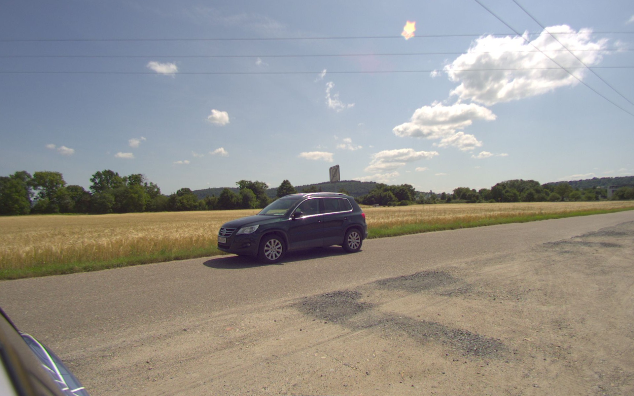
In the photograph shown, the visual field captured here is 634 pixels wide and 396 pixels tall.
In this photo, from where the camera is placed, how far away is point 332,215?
9059 mm

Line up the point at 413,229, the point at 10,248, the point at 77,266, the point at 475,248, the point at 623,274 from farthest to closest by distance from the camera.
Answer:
the point at 413,229 → the point at 475,248 → the point at 10,248 → the point at 77,266 → the point at 623,274

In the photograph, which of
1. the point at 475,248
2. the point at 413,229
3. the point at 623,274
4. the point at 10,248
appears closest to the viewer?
the point at 623,274

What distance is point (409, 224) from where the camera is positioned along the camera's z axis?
56.0ft

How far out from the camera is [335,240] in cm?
876

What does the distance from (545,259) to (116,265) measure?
10271 mm

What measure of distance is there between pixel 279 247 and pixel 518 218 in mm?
20363

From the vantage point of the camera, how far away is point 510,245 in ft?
34.7

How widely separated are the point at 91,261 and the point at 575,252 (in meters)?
12.9

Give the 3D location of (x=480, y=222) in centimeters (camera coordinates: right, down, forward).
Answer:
(995, 149, 1939)

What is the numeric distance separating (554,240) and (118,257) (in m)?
14.2

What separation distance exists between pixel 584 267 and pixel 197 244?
33.7 ft

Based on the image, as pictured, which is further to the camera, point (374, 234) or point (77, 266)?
point (374, 234)

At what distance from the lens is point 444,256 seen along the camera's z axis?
8.52 metres

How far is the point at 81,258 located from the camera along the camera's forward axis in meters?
8.72

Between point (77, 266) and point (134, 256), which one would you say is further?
point (134, 256)

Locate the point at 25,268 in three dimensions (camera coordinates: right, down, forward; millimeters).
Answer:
(-6967, 1686, 8001)

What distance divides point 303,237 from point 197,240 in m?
4.54

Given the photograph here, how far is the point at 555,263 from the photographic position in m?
7.53

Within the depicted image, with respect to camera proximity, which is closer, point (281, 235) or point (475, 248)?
point (281, 235)

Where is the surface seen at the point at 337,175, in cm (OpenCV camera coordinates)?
(106, -87, 1349)

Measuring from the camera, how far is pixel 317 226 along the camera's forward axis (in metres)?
8.38

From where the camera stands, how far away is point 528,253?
30.1 feet
